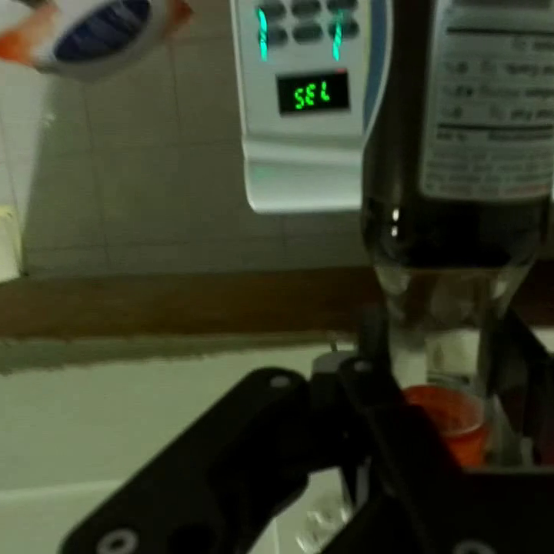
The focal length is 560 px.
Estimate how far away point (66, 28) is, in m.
0.305
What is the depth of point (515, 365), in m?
0.139
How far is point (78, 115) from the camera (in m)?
0.659
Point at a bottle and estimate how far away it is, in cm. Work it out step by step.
Pixel: (467, 125)
Edge pixels: (364, 172), (550, 202)
Span in pixels = sqrt((550 - 364)^2 + (202 - 172)^2) = 188 px
Physical span: about 4.4 cm
Depth = focal length * physical span / span in pixels = 560 * 4.4 / 188 = 13.1 cm
